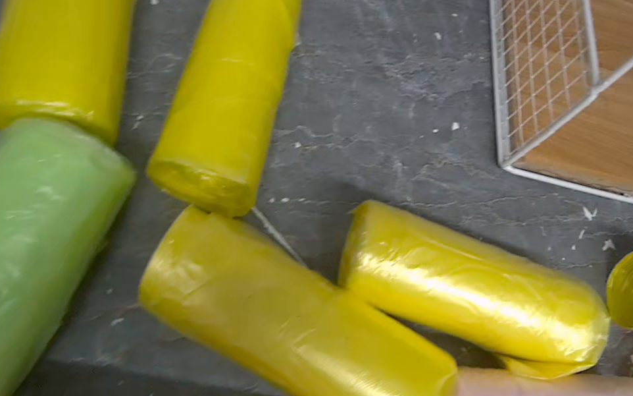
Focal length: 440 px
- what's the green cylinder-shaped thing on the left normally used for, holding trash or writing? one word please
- trash
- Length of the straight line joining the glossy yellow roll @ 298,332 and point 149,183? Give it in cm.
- 11.6 centimeters.
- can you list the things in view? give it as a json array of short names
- ["yellow plastic rolls", "green plastic roll", "white wire mesh basket", "dark grey surface"]
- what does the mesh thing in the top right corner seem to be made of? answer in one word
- metal
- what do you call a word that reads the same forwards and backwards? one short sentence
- it's called a palindrome.
